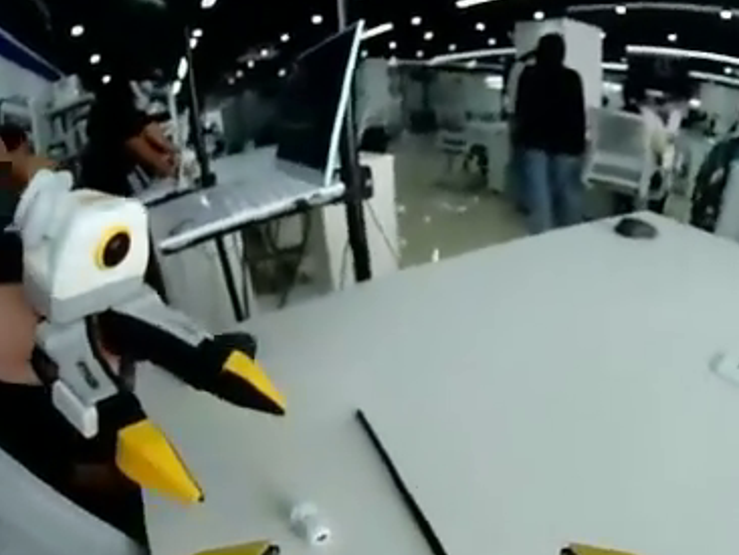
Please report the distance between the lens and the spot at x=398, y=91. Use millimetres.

4847 mm

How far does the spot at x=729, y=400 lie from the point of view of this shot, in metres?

0.311 m

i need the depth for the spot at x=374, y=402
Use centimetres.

39.2 cm

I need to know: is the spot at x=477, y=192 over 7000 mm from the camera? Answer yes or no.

No

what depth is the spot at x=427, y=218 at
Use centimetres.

364.5 cm

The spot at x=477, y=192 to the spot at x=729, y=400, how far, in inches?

163.3 in

